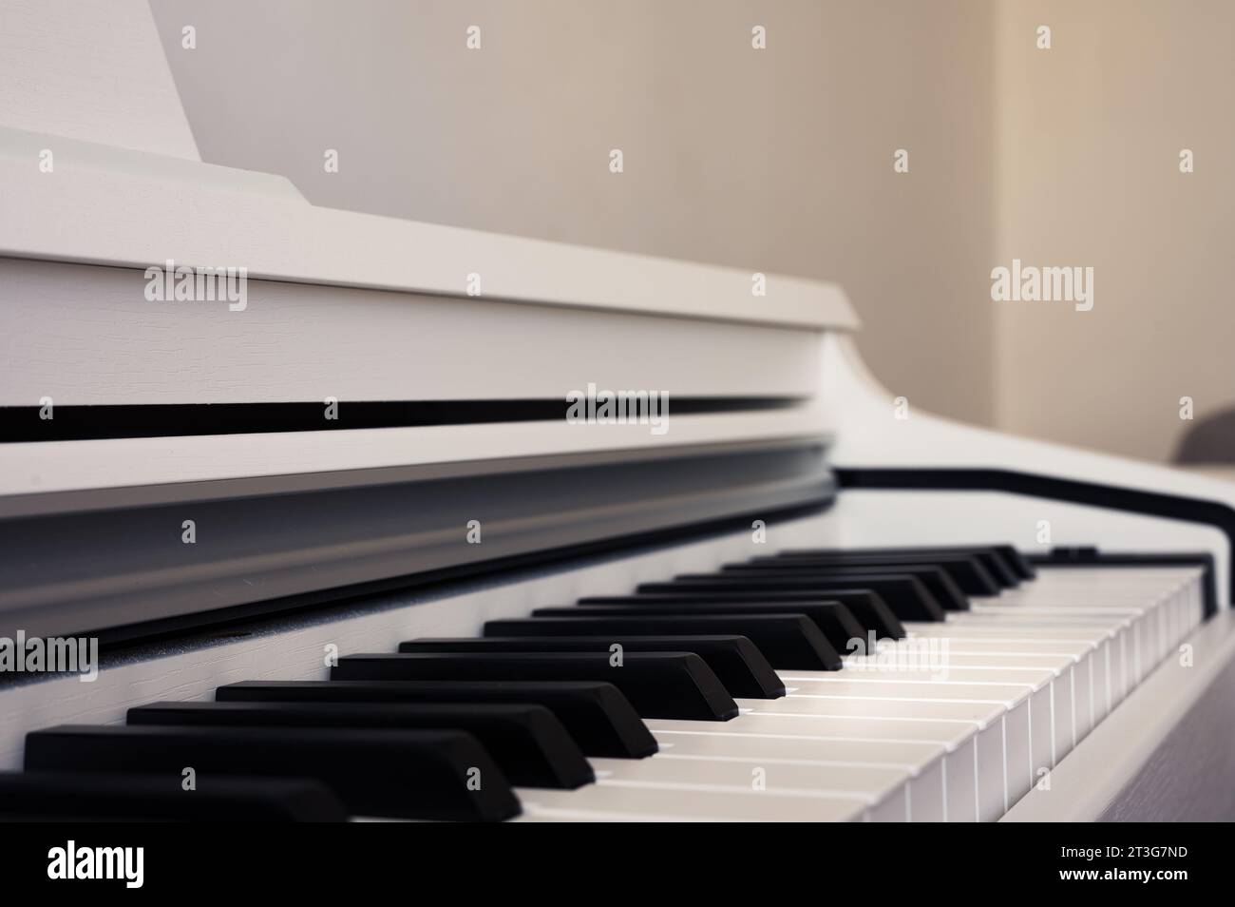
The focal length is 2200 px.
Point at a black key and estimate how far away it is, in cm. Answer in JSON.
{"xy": [300, 754], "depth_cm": 34.3}
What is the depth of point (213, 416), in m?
0.387
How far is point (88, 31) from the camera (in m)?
0.393
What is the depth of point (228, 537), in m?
0.395
